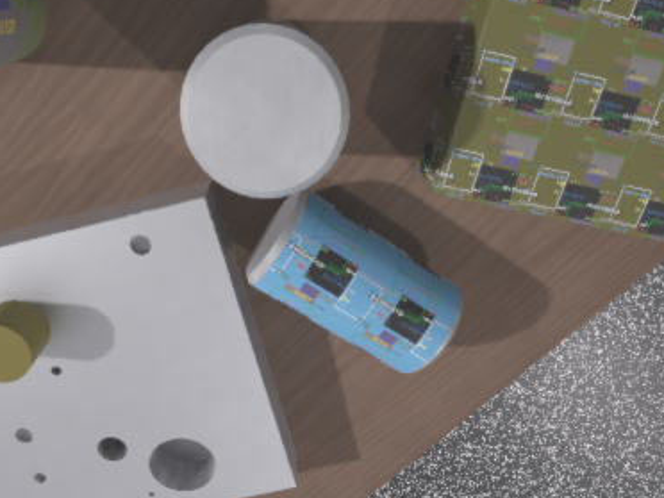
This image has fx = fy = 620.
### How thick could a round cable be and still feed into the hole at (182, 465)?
About 4.6 cm

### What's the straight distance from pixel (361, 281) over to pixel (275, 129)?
About 11.3 cm

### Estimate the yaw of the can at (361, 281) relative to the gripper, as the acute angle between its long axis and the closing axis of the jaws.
About 33°

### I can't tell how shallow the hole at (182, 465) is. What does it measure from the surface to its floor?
About 3.1 cm

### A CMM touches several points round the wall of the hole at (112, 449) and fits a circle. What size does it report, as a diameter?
About 2.0 cm

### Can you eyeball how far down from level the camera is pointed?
About 69°

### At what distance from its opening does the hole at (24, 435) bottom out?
About 0.5 cm

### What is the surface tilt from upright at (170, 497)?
About 88°

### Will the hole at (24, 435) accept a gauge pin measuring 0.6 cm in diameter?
Yes

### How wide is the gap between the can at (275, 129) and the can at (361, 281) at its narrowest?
About 1.9 cm

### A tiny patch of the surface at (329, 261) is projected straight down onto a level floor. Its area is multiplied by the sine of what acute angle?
About 68°

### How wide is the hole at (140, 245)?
About 1.3 cm

